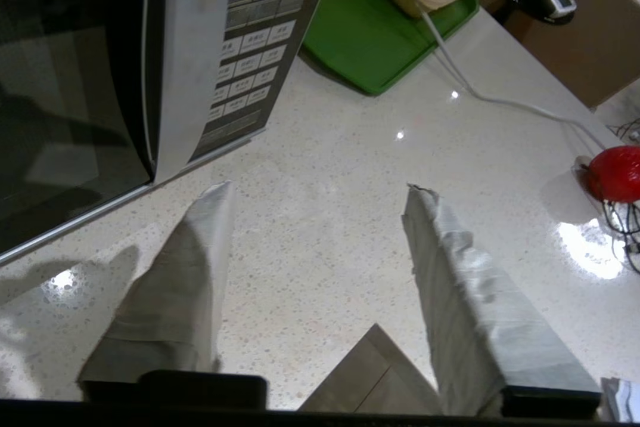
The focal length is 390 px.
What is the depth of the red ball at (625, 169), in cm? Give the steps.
Real span: about 7.5 cm
Endpoints: (623, 201), (627, 145)
Span in pixels = sqrt((627 - 623)^2 + (201 - 145)^2) = 56 px
Depth = focal length * real span / span in pixels = 390 * 7.5 / 56 = 52.2 cm
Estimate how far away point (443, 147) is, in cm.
48.7
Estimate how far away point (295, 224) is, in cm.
37.7
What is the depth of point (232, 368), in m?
0.297
